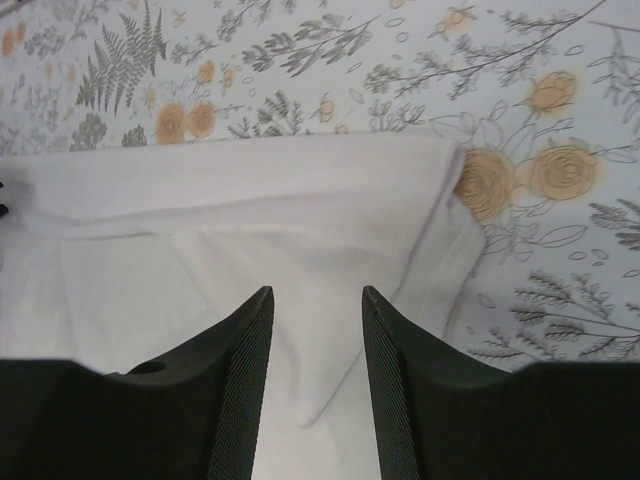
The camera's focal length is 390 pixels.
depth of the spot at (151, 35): 14.1 inches
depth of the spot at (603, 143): 7.0 inches
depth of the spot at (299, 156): 10.5 inches
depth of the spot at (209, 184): 12.3 inches
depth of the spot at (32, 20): 19.2 inches
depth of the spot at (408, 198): 8.8 inches
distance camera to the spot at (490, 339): 7.9 inches
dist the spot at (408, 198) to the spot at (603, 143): 3.7 inches
